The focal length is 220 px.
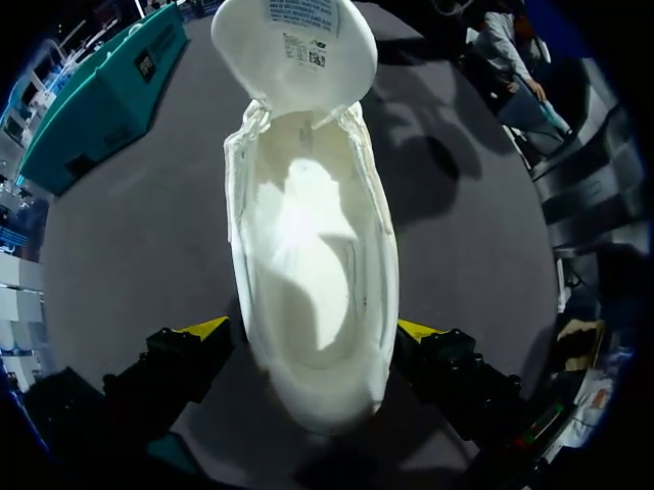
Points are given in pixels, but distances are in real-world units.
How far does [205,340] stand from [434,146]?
0.289 m

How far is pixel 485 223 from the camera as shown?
8.05 inches

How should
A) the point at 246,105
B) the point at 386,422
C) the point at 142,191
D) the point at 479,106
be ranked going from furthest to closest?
1. the point at 479,106
2. the point at 246,105
3. the point at 142,191
4. the point at 386,422

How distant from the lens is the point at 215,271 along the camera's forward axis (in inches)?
6.98

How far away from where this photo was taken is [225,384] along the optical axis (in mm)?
156

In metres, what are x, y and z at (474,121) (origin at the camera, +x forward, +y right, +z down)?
(0.243, 0.252, -0.201)

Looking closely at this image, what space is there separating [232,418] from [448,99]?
0.514m

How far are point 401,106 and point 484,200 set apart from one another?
16.4cm

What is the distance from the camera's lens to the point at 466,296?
18.5 centimetres

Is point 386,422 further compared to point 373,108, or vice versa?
point 373,108

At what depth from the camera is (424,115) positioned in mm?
232

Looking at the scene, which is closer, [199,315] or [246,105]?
[199,315]

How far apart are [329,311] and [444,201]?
0.546ft

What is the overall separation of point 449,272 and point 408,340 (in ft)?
0.478

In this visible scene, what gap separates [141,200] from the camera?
0.607 feet

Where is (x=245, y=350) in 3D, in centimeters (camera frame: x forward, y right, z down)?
(16.5, -6.5, 9.3)

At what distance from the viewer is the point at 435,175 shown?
0.212 metres

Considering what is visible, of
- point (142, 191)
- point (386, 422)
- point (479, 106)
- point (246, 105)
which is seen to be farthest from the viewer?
point (479, 106)

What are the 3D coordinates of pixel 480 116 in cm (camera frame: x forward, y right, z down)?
(24.9, 28.1, -22.4)

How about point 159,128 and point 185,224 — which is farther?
point 159,128

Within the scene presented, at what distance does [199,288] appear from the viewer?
173mm

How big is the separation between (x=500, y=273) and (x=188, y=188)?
0.368 meters

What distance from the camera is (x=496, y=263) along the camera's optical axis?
195 millimetres
